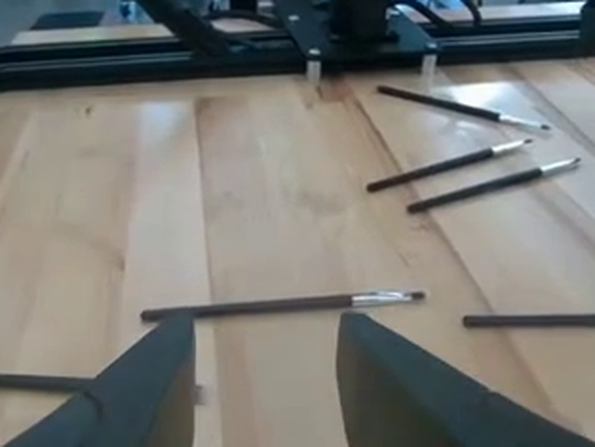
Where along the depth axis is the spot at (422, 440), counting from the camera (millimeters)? 76 millimetres
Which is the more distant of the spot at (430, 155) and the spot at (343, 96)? the spot at (343, 96)
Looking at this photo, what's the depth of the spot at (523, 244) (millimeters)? 365 millimetres
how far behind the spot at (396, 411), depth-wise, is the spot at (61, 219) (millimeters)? 286 millimetres
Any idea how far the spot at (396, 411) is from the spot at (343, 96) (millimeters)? 473 millimetres
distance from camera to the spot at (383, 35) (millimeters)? 586 millimetres
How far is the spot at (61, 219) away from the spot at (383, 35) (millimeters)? 354 millimetres
